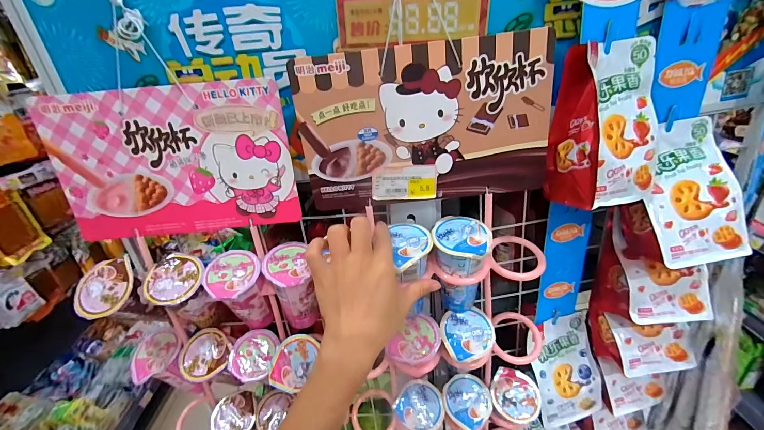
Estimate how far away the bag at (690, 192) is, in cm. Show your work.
Opposite edges: (678, 120), (705, 264)
Physical size: about 15.8 cm
Apparent size = sqrt((705 - 678)^2 + (264 - 120)^2) = 147 px
Focal length: about 330 px
Distance from the camera = focal length * physical size / apparent size = 330 * 15.8 / 147 = 35.5 cm
